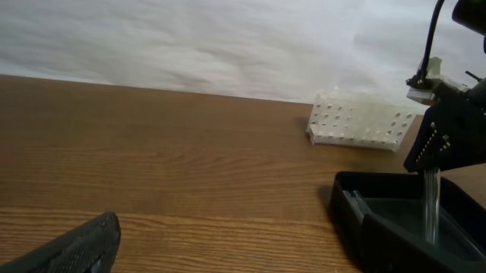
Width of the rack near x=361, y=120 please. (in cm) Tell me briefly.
From the image, the width of the rack near x=361, y=120 is estimated at 10.3 centimeters.
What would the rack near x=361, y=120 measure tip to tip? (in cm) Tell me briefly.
A ruler laid along the rack near x=361, y=120 would read about 19.0 centimeters.
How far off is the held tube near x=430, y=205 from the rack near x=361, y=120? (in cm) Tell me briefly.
The distance from the rack near x=361, y=120 to the held tube near x=430, y=205 is 20.7 centimeters.
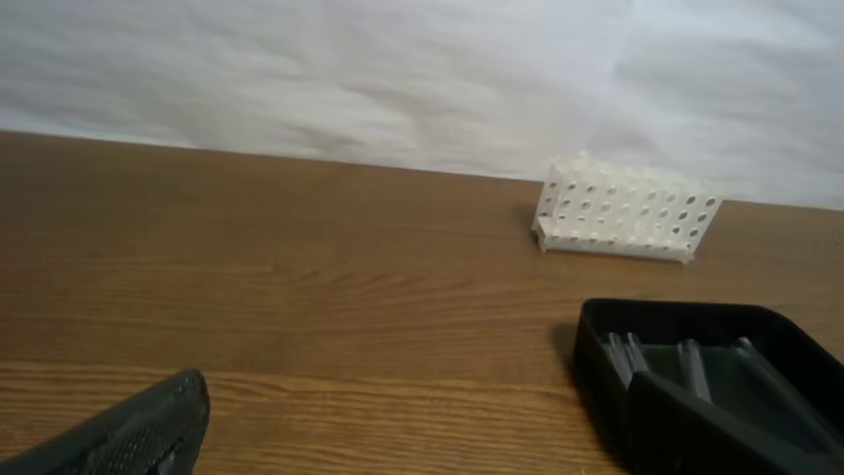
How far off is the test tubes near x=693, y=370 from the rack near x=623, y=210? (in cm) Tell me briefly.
The distance from the rack near x=623, y=210 to the test tubes near x=693, y=370 is 18.5 centimeters.
